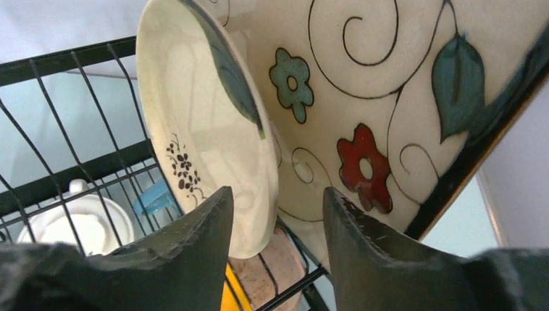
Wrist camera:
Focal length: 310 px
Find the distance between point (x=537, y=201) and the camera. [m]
It's about 0.546 m away.
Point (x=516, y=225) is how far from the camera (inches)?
Close to 22.8 in.
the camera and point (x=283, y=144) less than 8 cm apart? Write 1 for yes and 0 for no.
0
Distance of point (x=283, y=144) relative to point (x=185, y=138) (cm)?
Approximately 7.7 cm.
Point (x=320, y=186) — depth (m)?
Point (x=320, y=186) sits about 0.171 m away.
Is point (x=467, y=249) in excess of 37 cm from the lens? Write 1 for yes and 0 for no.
1
